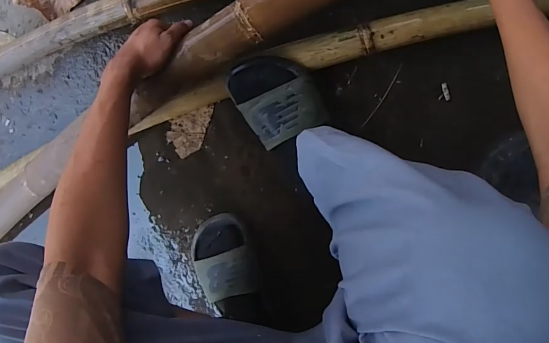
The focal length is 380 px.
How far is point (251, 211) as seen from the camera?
2.172 feet

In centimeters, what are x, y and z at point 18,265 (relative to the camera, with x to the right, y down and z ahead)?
(-27.3, 9.4, 32.5)

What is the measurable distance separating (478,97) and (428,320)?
0.61m

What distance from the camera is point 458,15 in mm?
545

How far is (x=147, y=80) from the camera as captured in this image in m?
0.51

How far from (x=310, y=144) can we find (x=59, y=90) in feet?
1.87

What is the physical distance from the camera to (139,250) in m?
0.68

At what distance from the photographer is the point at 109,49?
63.3 cm

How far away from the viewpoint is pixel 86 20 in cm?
56.3

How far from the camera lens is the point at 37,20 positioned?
63.0 centimetres

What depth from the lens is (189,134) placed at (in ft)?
2.13

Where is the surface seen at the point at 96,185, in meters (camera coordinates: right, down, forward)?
(-0.183, 0.012, 0.360)

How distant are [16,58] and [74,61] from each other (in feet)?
0.41

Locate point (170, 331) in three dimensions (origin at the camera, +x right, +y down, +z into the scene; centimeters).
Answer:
(-13.7, 20.2, 44.2)

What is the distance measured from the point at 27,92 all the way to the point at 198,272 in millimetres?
510

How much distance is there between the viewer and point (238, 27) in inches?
19.23
